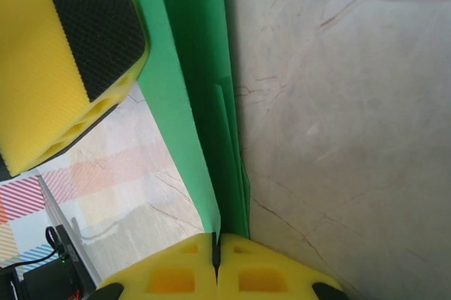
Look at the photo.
1. What distance lies between the paper at (186, 106) and the tips of the gripper (mm)? Roughly is fine.
46 millimetres
